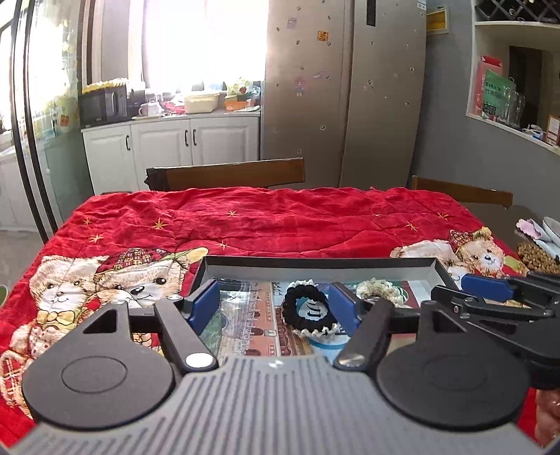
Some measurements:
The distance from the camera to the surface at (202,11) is 1509 millimetres.
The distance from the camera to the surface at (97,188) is 1713 millimetres.
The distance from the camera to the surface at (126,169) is 1656 millimetres.
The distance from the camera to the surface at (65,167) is 1467 millimetres.
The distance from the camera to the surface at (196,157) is 1669 millimetres.
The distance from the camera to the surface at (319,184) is 1445 millimetres.
